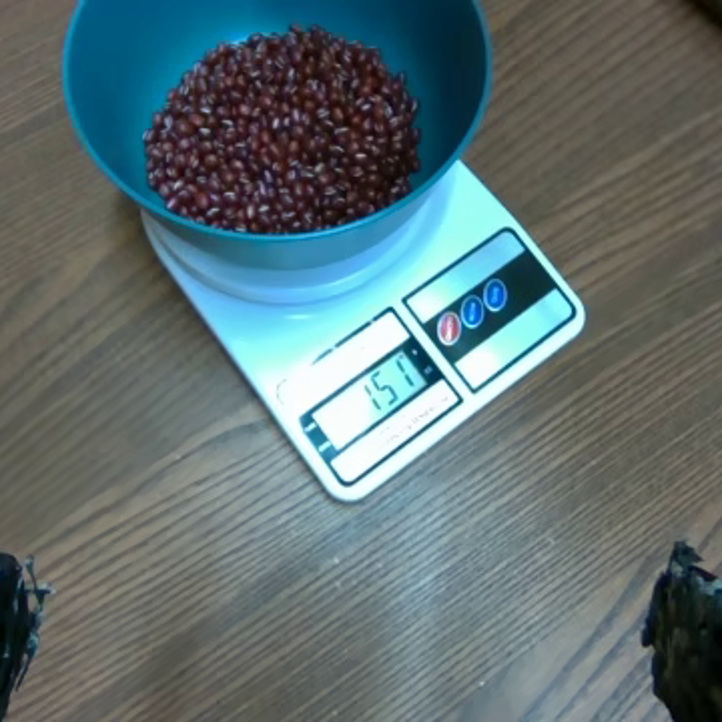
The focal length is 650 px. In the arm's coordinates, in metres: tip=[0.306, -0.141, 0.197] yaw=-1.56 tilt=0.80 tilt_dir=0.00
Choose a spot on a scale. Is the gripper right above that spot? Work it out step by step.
Scale: pixel (378, 341)
Spot straight below the gripper: (340, 595)
Gap right in the picture: about 0.015 m
Gap up in the picture: about 0.111 m
Picture right, in the arm's axes = (cos(yaw), sin(yaw)) = (cos(-1.56), sin(-1.56)) = (0.011, -1.000)
Picture up, in the arm's axes = (-sin(yaw), cos(yaw)) = (1.000, 0.011)
Move = gap right * picture right + gap up * picture up = 0.015 * (0.011, -1.000) + 0.111 * (1.000, 0.011) = (0.111, -0.014) m
Goal = tip + move = (0.306, -0.141) + (0.111, -0.014) = (0.417, -0.155) m
Length of the move = sqrt(0.111^2 + (-0.014)^2) = 0.112 m
Lined up (within 0.02 m)? 0.112 >= 0.02, so no
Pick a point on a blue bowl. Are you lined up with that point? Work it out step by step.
Blue bowl: pixel (137, 43)
Spot straight below the gripper: (340, 595)
Gap right in the picture: about -0.094 m
Gap up in the picture: about 0.229 m
Picture right, in the arm's axes = (cos(yaw), sin(yaw)) = (cos(-1.56), sin(-1.56)) = (0.011, -1.000)
Picture up, in the arm's axes = (-sin(yaw), cos(yaw)) = (1.000, 0.011)
Move = gap right * picture right + gap up * picture up = -0.094 * (0.011, -1.000) + 0.229 * (1.000, 0.011) = (0.228, 0.097) m
Goal = tip + move = (0.306, -0.141) + (0.228, 0.097) = (0.534, -0.044) m
Length of the move = sqrt(0.228^2 + 0.097^2) = 0.248 m
Lined up (within 0.02 m)? 0.248 >= 0.02, so no
